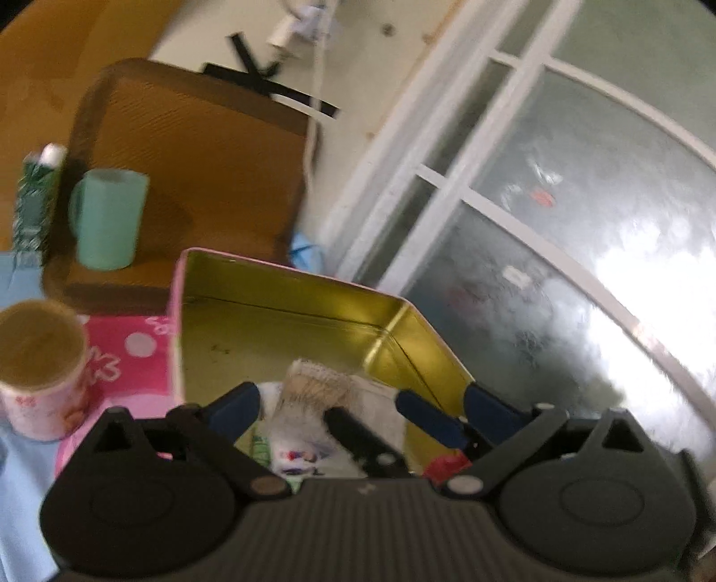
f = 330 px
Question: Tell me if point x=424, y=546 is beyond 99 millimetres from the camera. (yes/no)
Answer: No

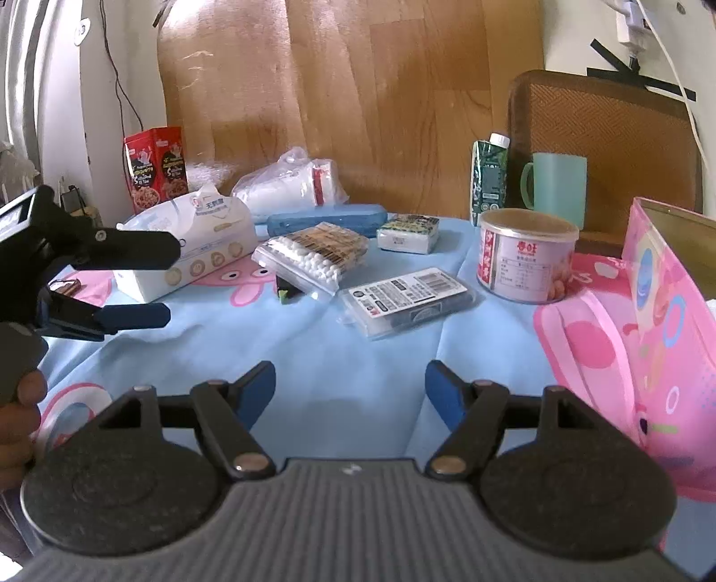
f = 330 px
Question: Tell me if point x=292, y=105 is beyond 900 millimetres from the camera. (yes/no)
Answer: No

